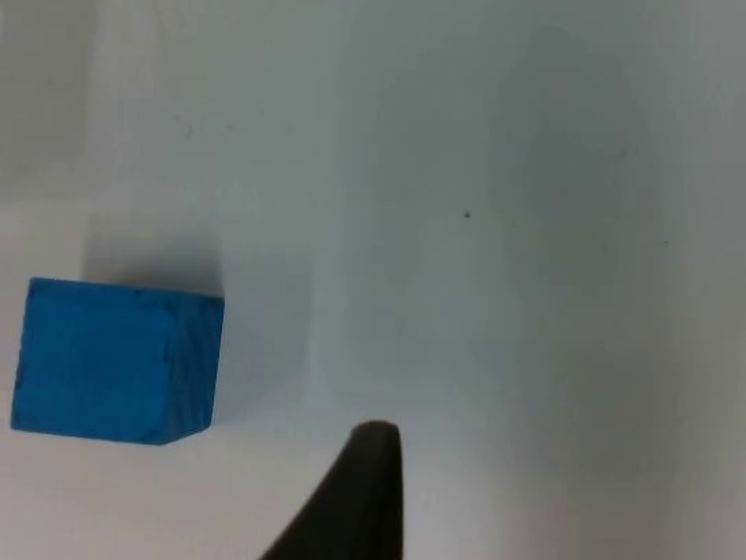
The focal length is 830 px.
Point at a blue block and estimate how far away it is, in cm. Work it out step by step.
Pixel: (117, 361)
Endpoints: (109, 440), (126, 287)
Size in pixels = sqrt((126 - 109)^2 + (440 - 287)^2) = 154 px
Real size ≈ 4.8 cm
Distance = focal length * real size / size in pixels = 830 * 4.8 / 154 = 25.9 cm
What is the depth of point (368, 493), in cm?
9.3
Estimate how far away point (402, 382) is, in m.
0.309
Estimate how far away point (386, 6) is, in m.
0.328
